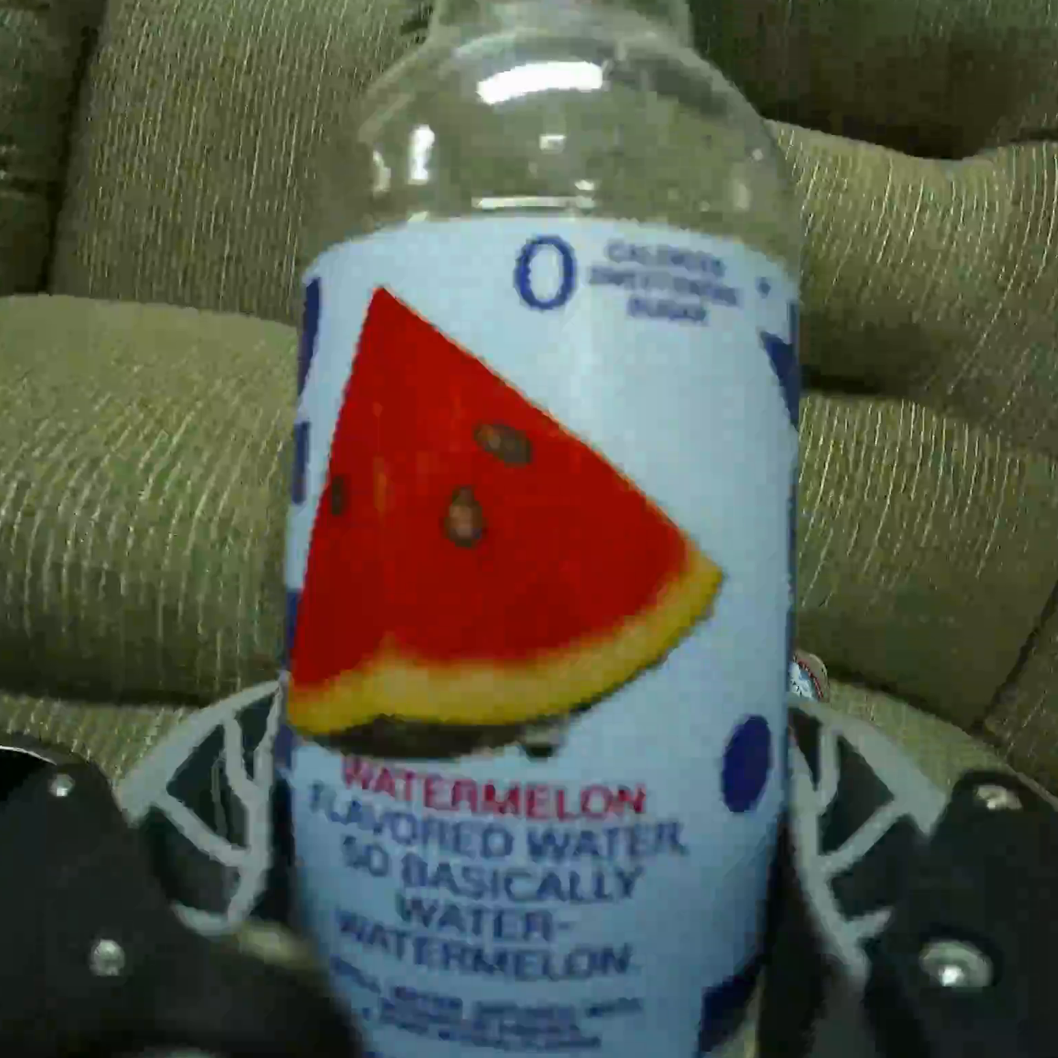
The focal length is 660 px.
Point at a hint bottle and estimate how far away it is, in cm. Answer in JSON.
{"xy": [546, 423], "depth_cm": 6.3}
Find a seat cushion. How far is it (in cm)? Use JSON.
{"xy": [36, 489], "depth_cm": 25.4}
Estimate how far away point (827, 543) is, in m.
0.46
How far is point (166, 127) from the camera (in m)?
0.55
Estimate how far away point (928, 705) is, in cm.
49.6
